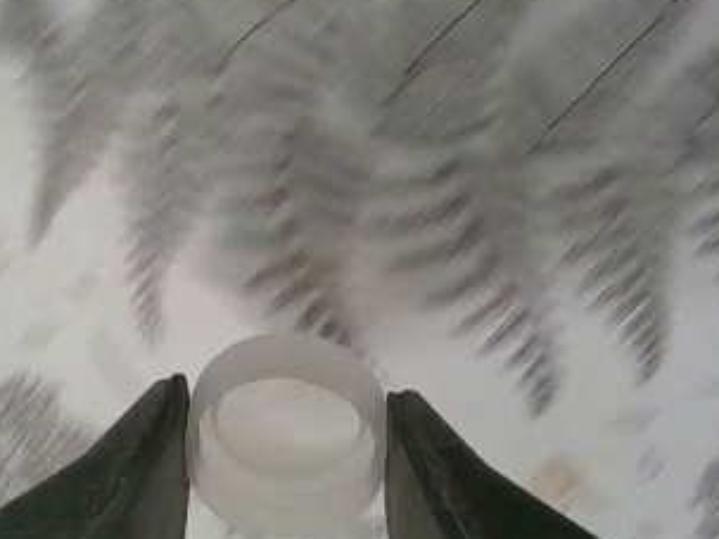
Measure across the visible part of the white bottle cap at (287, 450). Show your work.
Real size ≈ 3.2 cm
Endpoints: (287, 335), (287, 535)
Size in the image = 535 - 335 = 200 px
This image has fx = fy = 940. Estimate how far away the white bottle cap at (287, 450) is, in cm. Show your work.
Depth = focal length · real size / size in the image = 940 · 3.2 / 200 = 15.0 cm
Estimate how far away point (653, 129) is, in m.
0.142
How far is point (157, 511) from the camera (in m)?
0.109
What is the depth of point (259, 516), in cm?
14.9
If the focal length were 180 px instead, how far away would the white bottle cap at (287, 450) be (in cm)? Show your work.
Depth = focal length · real size / size in the image = 180 · 3.2 / 200 = 2.9 cm
